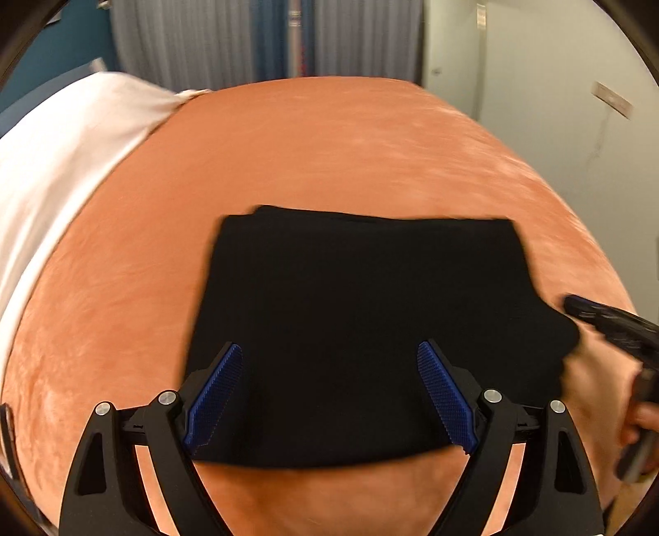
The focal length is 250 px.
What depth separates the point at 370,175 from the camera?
34.6cm

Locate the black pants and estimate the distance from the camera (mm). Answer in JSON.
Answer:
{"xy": [361, 309], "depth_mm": 191}

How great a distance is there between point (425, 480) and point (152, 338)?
25.1 cm

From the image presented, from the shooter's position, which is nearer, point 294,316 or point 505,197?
point 294,316

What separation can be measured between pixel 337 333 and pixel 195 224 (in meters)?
0.232

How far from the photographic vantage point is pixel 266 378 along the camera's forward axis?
0.161 metres

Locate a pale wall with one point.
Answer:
(536, 83)

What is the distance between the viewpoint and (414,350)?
171 mm

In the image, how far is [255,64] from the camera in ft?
4.035

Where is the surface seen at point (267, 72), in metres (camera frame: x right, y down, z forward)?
(-0.427, -1.390, 1.289)

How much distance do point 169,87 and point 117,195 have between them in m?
1.702

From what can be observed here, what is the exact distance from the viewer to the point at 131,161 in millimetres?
482

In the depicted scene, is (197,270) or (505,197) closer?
(197,270)

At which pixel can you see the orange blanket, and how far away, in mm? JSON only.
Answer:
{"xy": [329, 143], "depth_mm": 420}

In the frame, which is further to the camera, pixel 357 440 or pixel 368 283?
pixel 368 283

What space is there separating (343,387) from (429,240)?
0.156 metres

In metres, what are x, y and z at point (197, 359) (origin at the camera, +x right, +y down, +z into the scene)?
(-0.101, 0.062, 0.169)

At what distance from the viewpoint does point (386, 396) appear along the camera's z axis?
0.500ft

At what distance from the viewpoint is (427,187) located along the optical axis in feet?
1.072

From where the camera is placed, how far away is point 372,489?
120mm
